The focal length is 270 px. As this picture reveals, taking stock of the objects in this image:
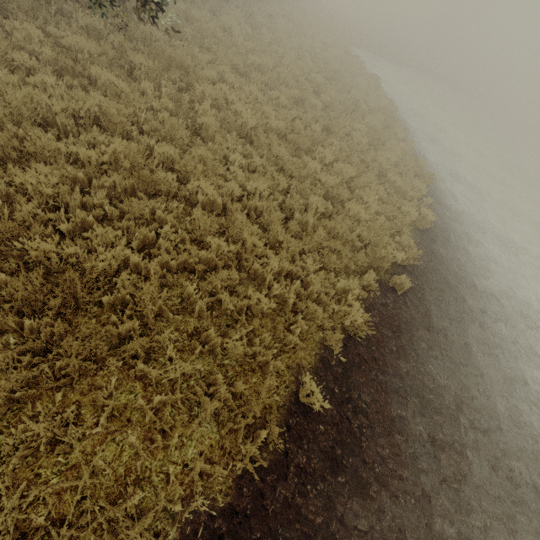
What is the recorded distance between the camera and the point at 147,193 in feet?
17.3

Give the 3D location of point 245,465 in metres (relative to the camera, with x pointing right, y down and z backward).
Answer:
(-0.28, 2.28, -3.15)

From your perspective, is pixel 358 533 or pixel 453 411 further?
pixel 453 411

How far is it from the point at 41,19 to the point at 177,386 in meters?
9.73

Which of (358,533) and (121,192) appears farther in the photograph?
(121,192)

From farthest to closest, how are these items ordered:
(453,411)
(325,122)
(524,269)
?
(524,269)
(325,122)
(453,411)

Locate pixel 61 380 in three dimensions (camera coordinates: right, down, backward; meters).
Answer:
(-2.31, 1.23, -2.99)

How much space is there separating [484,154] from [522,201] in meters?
7.40

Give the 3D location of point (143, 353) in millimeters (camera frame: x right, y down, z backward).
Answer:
(-1658, 1085, -3525)

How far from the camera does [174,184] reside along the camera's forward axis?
5.36 m

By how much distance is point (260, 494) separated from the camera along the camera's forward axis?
3.34 metres

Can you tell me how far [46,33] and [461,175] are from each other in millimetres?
20268

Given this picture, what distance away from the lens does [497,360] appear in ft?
23.1

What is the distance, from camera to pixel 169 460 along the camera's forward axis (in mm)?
3164

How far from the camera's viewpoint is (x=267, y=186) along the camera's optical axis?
630 cm

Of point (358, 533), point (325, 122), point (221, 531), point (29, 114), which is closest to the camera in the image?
point (221, 531)

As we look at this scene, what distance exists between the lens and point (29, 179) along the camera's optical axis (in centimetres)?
381

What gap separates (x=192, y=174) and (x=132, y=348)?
12.6 feet

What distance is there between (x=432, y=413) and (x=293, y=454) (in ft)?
10.3

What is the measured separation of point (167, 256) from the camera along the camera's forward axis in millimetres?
4285

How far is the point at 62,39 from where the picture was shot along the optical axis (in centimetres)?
639

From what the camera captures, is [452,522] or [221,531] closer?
[221,531]
